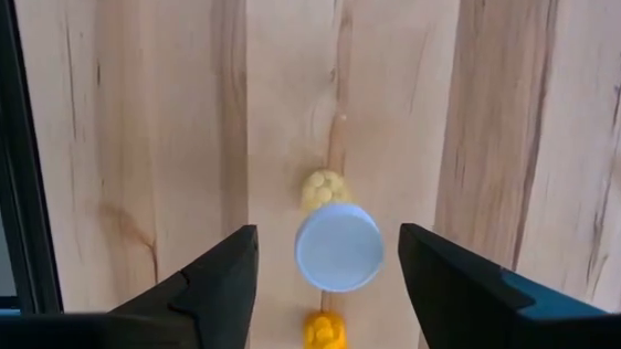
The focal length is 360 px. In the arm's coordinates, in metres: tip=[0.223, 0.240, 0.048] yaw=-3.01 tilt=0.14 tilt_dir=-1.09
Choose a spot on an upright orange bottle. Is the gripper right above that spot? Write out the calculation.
Upright orange bottle: pixel (339, 249)
Going straight down, the gripper lands at: (335, 238)
Offset right in the picture ≈ 0.001 m
Offset up in the picture ≈ -0.002 m
Picture right, in the arm's axes = (cos(yaw), sin(yaw)) = (cos(-3.01), sin(-3.01)) = (-0.991, -0.131)
Picture up, in the arm's axes = (-sin(yaw), cos(yaw)) = (0.131, -0.991)
Move = offset right × picture right + offset up × picture up = 0.001 × (-0.991, -0.131) + (-0.002) × (0.131, -0.991) = (-0.001, 0.002) m
New position = tip + move = (0.223, 0.240) + (-0.001, 0.002) = (0.222, 0.242) m
Distance to move = √((-0.001)² + 0.002²) = 0.002 m
Lined up (within 0.02 m)? 0.002 < 0.02, so yes
